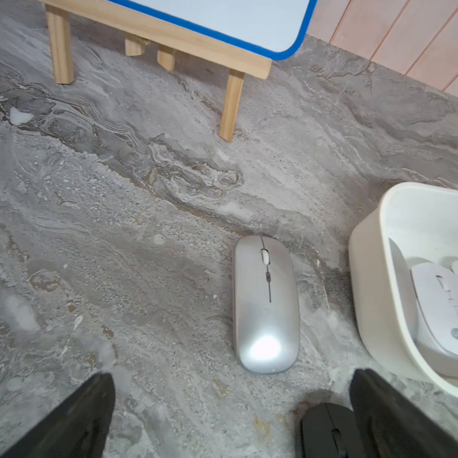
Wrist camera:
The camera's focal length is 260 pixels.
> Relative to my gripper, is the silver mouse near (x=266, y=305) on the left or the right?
Right, no doubt.
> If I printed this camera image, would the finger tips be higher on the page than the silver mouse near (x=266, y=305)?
No.
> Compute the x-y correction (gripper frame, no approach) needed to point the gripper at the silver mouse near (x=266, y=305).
The gripper should go 1.0 inches to the right and 2.1 inches down.
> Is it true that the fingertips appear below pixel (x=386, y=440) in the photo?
No.
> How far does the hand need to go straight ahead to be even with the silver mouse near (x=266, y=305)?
3.8 inches more.
